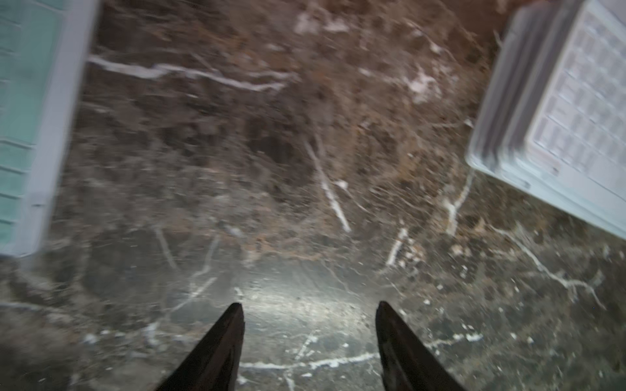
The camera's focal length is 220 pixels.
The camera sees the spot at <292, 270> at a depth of 200 millimeters.
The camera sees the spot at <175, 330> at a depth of 186 millimeters.
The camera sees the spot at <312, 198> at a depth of 197 millimeters.
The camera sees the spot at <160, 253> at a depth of 177 millimeters.
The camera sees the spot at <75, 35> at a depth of 149 millimeters.
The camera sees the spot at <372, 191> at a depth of 207 millimeters.
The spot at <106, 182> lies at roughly 165 millimeters from the camera.
